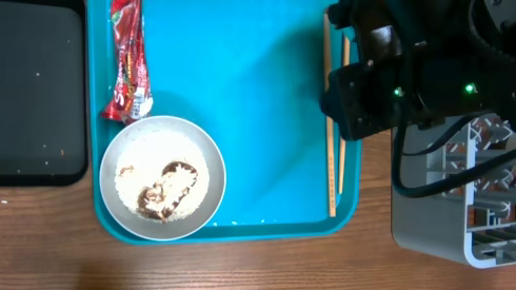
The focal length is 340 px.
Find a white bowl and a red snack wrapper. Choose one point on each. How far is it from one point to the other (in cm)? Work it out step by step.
White bowl: at (151, 230), depth ≈ 35.2 cm
Red snack wrapper: at (130, 105), depth ≈ 33.7 cm
Offset in the image plane ≈ 12.5 cm
Depth offset = 35.2 - 33.7 = 1.5 cm
Straight-line distance = √(offset in the image plane² + depth offset²) = √(12.5² + 1.5²) = 12.6 cm
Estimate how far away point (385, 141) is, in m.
0.429
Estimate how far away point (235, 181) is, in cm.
39.1
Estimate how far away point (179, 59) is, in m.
0.364
